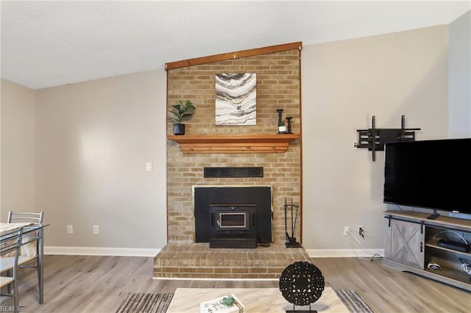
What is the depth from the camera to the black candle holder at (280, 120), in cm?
327.3
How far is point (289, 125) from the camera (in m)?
3.29
